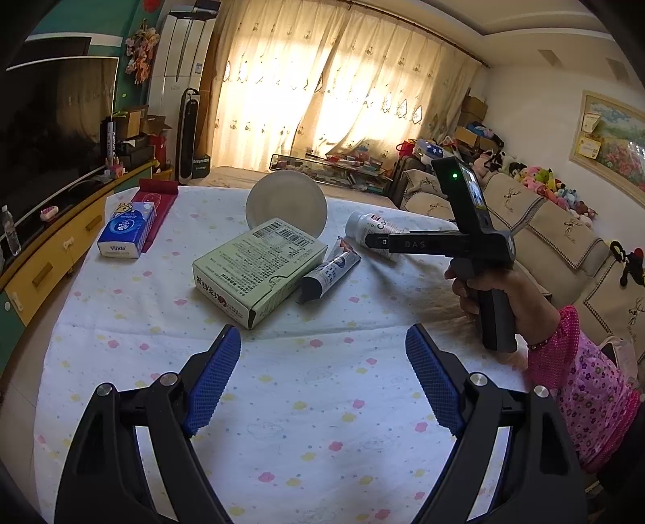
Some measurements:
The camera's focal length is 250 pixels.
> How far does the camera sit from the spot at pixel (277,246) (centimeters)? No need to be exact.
23 centimeters.
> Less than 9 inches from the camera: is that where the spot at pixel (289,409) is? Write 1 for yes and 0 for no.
1
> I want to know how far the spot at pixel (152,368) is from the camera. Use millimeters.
136 millimeters.
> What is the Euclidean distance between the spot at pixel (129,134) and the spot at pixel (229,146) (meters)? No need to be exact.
1.29 meters.
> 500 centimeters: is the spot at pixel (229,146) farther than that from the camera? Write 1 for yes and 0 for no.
0
